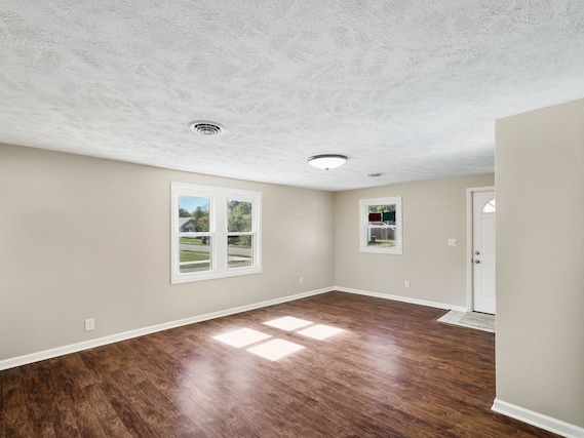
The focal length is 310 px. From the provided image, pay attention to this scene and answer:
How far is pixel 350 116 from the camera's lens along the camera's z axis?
2478 millimetres

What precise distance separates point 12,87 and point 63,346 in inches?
113

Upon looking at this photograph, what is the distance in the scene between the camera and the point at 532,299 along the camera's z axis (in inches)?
92.1

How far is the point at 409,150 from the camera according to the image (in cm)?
356

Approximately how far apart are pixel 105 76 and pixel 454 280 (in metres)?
5.78

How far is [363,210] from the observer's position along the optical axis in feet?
22.1

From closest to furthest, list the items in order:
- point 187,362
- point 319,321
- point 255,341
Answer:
point 187,362 → point 255,341 → point 319,321

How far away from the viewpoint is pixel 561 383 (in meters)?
2.22

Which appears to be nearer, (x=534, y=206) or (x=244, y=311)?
(x=534, y=206)

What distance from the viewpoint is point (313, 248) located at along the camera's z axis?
6734mm

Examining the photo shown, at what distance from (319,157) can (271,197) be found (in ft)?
7.89

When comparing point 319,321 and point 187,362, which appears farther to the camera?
point 319,321

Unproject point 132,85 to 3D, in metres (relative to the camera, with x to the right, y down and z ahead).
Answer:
(-1.00, -0.84, 1.87)

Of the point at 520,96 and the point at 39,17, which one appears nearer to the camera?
the point at 39,17

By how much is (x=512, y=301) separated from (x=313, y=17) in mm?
2452

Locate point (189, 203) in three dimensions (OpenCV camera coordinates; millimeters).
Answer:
(-1625, -243, 4754)

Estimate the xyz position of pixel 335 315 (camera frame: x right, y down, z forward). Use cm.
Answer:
(70, 160, 509)

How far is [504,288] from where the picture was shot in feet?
8.07

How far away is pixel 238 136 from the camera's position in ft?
9.71

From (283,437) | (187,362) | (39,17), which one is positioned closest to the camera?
(39,17)

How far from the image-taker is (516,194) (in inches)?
94.6

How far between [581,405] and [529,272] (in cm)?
91

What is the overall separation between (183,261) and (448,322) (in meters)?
4.16
